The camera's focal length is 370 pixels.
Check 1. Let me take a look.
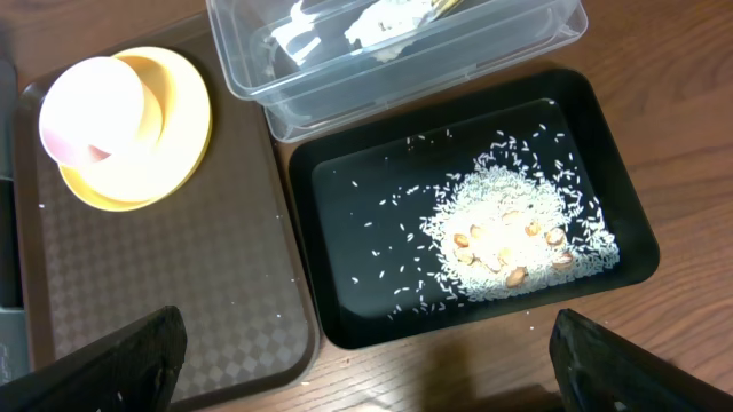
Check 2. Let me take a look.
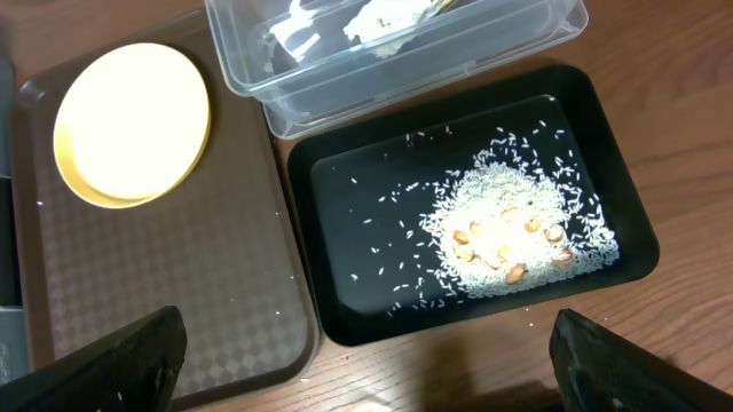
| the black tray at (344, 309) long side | 28.2cm. |
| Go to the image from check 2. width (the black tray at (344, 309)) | 19.6cm. |
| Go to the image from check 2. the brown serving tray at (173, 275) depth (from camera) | 37.6cm. |
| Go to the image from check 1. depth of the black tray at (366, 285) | 34.4cm. |
